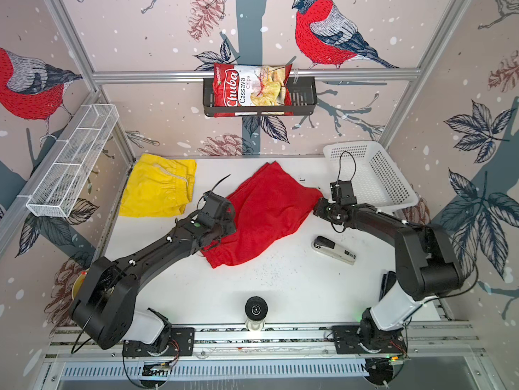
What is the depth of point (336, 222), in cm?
89.3
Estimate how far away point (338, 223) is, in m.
0.894
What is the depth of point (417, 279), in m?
0.469
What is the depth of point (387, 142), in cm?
120.5
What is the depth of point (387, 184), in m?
1.089
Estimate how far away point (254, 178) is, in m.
1.148
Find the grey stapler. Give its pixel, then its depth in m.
(321, 244), 0.897 m
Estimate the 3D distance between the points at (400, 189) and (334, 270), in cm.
43.3
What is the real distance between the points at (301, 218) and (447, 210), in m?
0.475
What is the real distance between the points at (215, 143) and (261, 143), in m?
0.226
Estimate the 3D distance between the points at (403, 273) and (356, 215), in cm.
19.9
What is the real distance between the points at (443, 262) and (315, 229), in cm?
51.6
